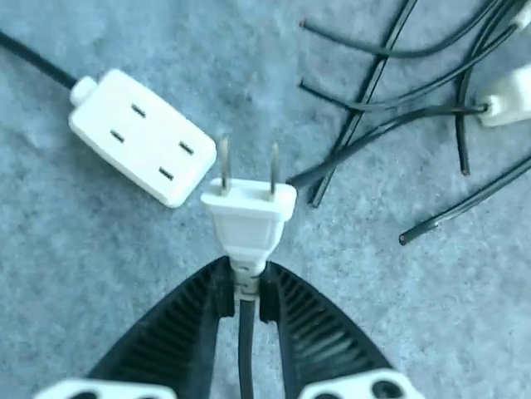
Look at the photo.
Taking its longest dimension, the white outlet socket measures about two inches.
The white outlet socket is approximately one inch in width.
